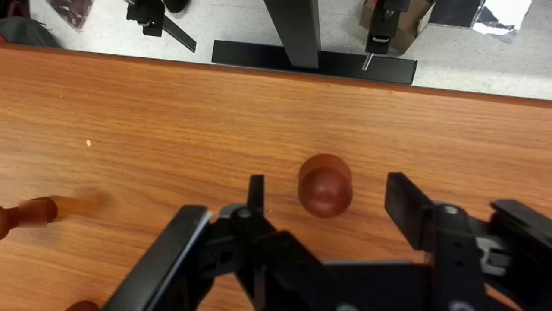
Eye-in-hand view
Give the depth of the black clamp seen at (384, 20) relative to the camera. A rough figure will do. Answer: 29 cm
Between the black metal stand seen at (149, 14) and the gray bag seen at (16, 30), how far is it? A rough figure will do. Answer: 95 cm
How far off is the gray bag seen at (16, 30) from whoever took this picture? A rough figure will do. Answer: 101 cm
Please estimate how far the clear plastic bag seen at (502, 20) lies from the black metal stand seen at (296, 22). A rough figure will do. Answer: 40 cm
